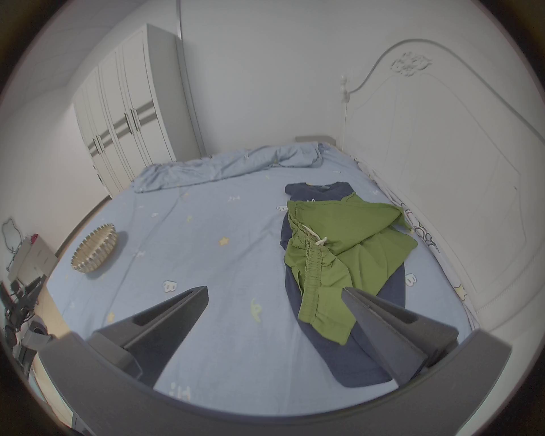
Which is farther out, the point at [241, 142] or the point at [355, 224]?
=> the point at [241, 142]
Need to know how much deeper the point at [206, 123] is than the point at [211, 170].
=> 25.8 in
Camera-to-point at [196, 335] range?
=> 9.0 in
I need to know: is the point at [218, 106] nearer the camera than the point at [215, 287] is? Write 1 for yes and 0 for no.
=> 0
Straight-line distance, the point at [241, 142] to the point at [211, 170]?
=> 39.9 in
